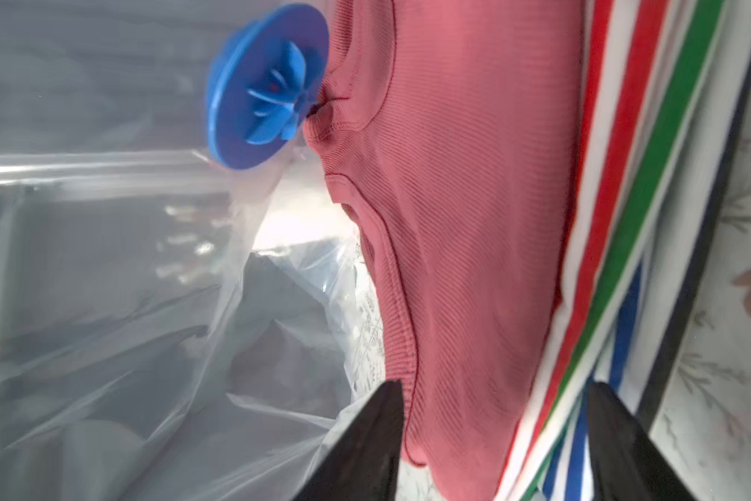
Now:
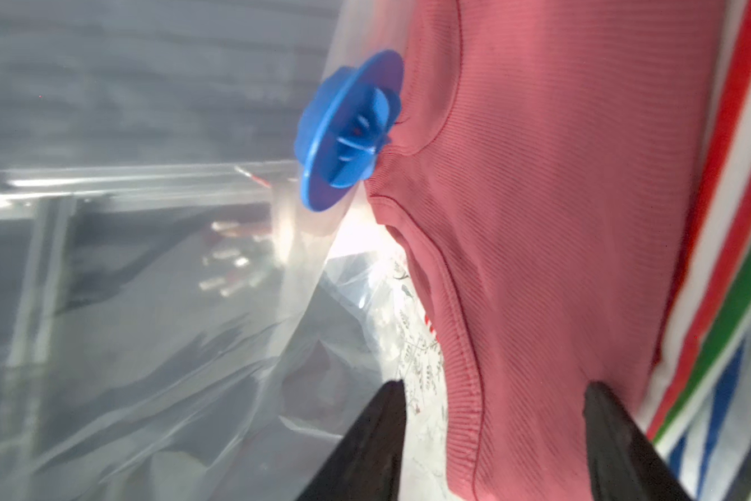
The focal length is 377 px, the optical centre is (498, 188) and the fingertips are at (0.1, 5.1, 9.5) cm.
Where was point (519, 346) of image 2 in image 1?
[448, 305]
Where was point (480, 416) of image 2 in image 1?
[414, 375]
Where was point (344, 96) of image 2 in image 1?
[249, 44]
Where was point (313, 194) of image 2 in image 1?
[224, 148]
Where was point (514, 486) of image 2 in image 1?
[439, 437]
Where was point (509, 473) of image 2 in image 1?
[435, 425]
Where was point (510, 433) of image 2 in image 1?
[438, 389]
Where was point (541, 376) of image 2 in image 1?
[466, 330]
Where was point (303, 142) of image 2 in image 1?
[209, 92]
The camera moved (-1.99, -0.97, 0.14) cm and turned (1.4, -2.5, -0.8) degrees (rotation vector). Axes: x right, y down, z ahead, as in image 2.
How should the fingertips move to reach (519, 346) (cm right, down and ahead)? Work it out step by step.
In image 1: (448, 305)
Lens distortion: small
Without the rotation = (448, 305) rotated by (-1.4, 2.5, 0.8) degrees = (463, 314)
Shift in x = 463 - 519 = -56 px
Pixels from centre = 463 - 498 = -35 px
Depth = (focal length * move right - pixels from centre * move ahead) / shift = (377 * (-1.99) - (-35) * 0.14) / (-56) = (-750.23 - (-4.9)) / (-56) = -745.33 / (-56) = 13.3 cm
Right of the camera ~ 0.7 cm
Down from the camera ~ 5.2 cm
From the fingertips = (right, down, depth) - fingertips = (0.7, 5.2, 13.3) - (0.1, 5.1, 9.5) = (0.6, 0.1, 3.8) cm
Between the fingers? no
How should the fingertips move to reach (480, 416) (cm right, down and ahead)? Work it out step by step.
In image 1: (414, 375)
Lens distortion: small
Without the rotation = (414, 375) rotated by (-1.4, 2.5, 0.8) degrees = (428, 384)
Shift in x = 428 - 480 = -52 px
Pixels from centre = 428 - 498 = -70 px
Depth = (focal length * move right - pixels from centre * move ahead) / shift = (377 * (-1.99) - (-70) * 0.14) / (-52) = (-750.23 - (-9.8)) / (-52) = -740.43 / (-52) = 14.2 cm
Right of the camera ~ -0.7 cm
Down from the camera ~ 8.0 cm
From the fingertips = (right, down, depth) - fingertips = (-0.7, 8.0, 14.2) - (0.1, 5.1, 9.5) = (-0.8, 2.9, 4.7) cm
Between the fingers? no
